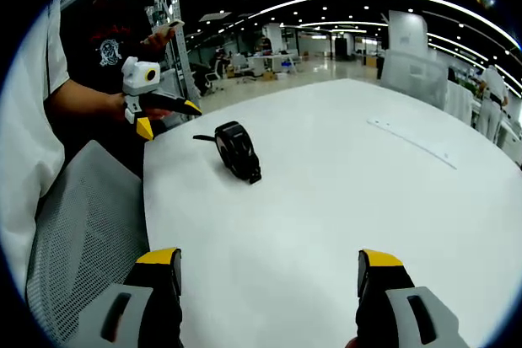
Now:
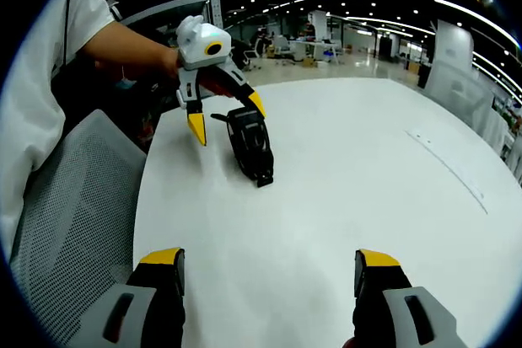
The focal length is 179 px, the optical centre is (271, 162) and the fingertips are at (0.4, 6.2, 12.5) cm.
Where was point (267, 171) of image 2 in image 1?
[255, 170]
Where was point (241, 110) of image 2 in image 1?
[227, 125]
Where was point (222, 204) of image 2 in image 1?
[218, 204]
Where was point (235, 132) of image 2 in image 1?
[225, 142]
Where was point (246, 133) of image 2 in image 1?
[235, 141]
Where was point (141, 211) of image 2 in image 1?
[149, 224]
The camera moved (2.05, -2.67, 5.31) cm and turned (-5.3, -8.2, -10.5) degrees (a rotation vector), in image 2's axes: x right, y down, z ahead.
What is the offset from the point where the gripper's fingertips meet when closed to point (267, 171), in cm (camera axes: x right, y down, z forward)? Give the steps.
Same point in image 1: (255, 170)
Lens distortion: small
With the camera's turn undone = (255, 170) rotated by (5.3, 8.2, 10.5) degrees = (281, 153)
Parallax in y = 153 - 171 = -18 px
Pixels from centre = 153 - 162 = -9 px
Depth = (focal length * move down - pixels from centre * move ahead) / parallax = (179 * (-2.67) - (-9) * 5.31) / (-18) = (-477.93 - (-47.79)) / (-18) = -430.14 / (-18) = 23.9 cm
Right of the camera = (x - centre x) * depth / focal length = (267 - 271) * 23.9 / 179 = -0.5 cm
Down from the camera = (y - centre y) * depth / focal length = (171 - 162) * 23.9 / 179 = 1.2 cm
Offset = (right, down, depth) - fingertips = (-0.5, 1.2, 23.9) - (0.4, 6.2, 12.5) = (-0.9, -5.0, 11.4) cm
Between the fingers? no
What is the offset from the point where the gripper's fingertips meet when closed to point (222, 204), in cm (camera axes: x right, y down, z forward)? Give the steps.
Same point in image 1: (218, 204)
Lens distortion: small
With the camera's turn undone = (218, 204) rotated by (5.3, 8.2, 10.5) degrees = (240, 178)
Parallax in y = 178 - 204 = -26 px
Pixels from centre = 178 - 162 = 16 px
Depth = (focal length * move down - pixels from centre * move ahead) / parallax = (179 * (-2.67) - 16 * 5.31) / (-26) = (-477.93 - 84.96) / (-26) = -562.89 / (-26) = 21.6 cm
Right of the camera ~ -6.2 cm
Down from the camera ~ 5.4 cm
Offset = (right, down, depth) - fingertips = (-6.2, 5.4, 21.6) - (0.4, 6.2, 12.5) = (-6.6, -0.8, 9.1) cm
Between the fingers? no
